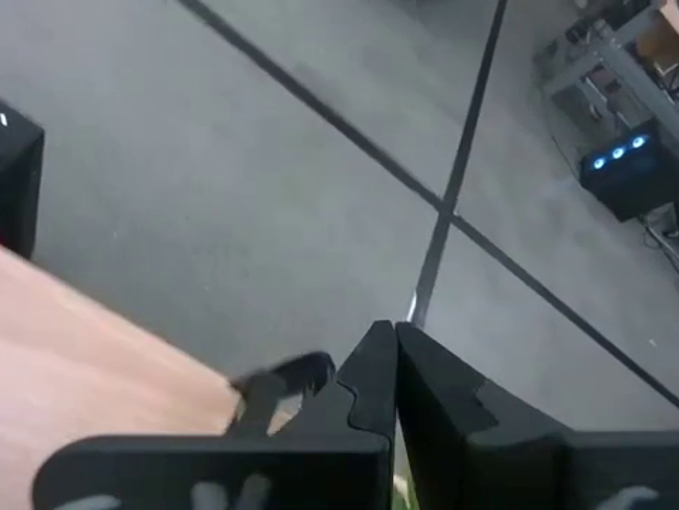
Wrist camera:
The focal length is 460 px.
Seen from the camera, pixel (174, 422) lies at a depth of 6.7 in.
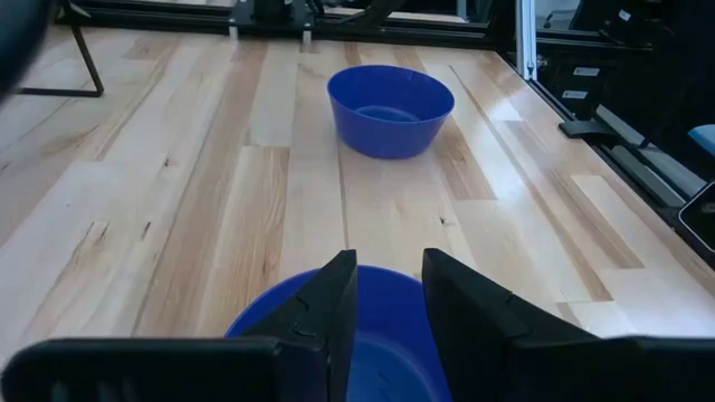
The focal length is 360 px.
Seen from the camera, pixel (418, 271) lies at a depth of 9.6 in.
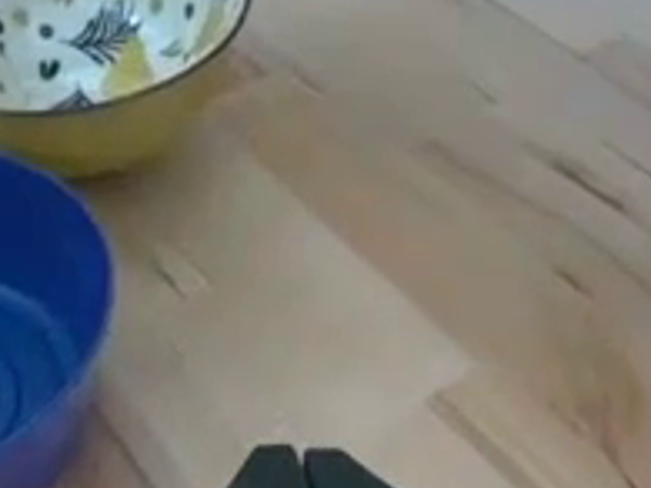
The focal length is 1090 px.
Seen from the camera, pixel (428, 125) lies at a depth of 15.3 in.
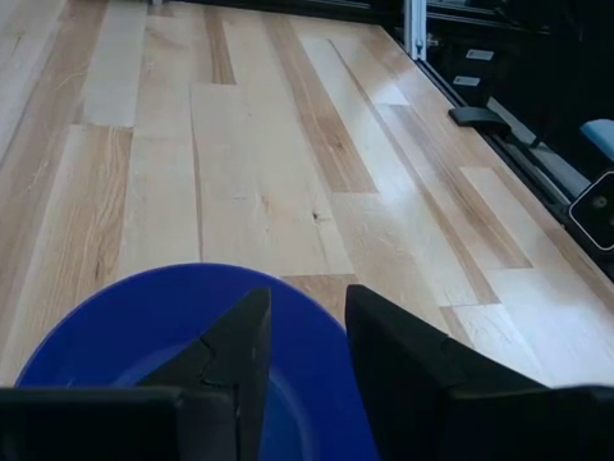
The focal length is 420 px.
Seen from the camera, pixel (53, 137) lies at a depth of 10.9 in.
